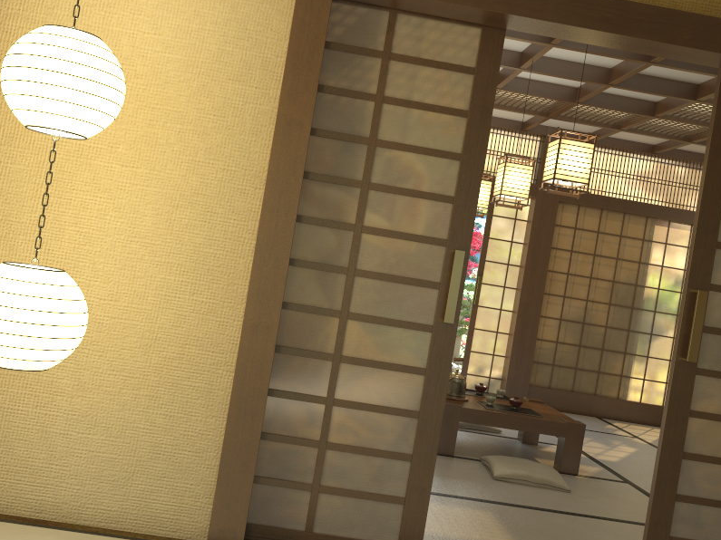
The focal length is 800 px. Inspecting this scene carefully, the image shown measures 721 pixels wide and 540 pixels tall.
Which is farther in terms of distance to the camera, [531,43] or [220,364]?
[531,43]

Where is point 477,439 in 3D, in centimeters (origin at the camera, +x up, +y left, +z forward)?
(-131, -90, 624)

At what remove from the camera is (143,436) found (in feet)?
10.2

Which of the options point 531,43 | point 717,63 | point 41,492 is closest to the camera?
point 41,492

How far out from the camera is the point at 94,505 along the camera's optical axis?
10.1 ft

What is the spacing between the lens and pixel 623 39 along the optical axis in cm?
324

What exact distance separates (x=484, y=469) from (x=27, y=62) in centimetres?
394

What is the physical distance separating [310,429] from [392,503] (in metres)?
0.46

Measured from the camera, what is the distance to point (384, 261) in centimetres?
332

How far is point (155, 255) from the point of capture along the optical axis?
3102 millimetres

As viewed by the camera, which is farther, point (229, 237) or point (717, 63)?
point (717, 63)

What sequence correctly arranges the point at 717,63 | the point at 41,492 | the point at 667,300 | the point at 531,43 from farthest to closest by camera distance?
the point at 667,300 → the point at 531,43 → the point at 717,63 → the point at 41,492

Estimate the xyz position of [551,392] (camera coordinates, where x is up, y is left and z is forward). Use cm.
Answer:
(-132, -205, 873)

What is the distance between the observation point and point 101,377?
309cm

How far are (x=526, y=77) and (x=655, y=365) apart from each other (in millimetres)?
3737

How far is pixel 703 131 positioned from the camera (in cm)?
764

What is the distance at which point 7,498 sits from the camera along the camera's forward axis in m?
3.06

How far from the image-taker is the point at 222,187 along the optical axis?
3.12 metres

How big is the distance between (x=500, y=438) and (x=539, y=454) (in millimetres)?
465

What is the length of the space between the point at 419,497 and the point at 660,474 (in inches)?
40.4

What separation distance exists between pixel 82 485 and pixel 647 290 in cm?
716

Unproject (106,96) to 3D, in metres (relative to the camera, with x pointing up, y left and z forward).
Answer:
(0.51, 0.75, 2.34)
